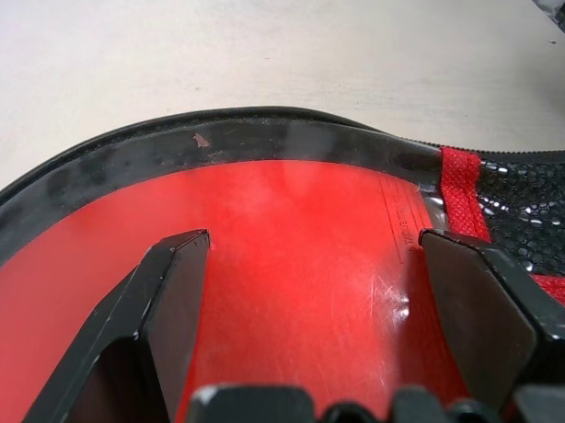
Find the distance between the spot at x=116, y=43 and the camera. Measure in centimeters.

22.1

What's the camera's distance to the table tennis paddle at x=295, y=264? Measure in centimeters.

10.8

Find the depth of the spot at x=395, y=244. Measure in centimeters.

11.1

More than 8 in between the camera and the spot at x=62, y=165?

no

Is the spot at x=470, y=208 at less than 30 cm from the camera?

yes

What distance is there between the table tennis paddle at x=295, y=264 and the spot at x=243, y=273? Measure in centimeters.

1.6

